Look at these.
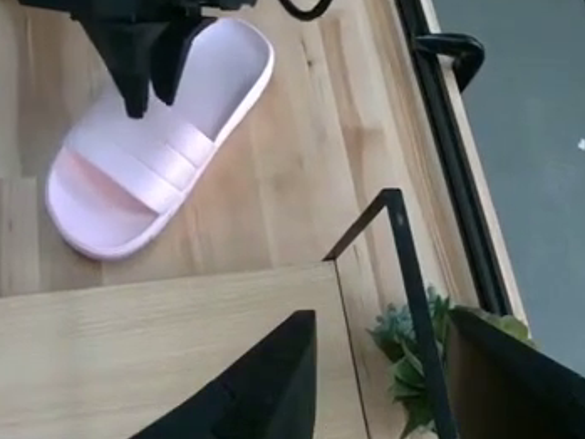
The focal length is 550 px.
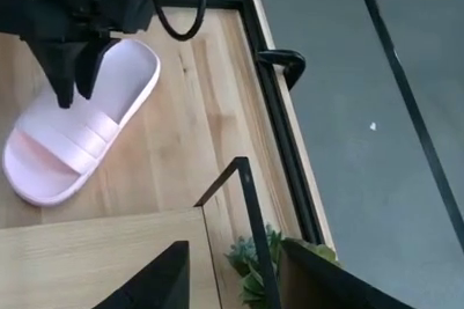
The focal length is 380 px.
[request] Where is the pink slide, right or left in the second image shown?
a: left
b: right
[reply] a
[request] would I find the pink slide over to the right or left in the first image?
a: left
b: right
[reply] a
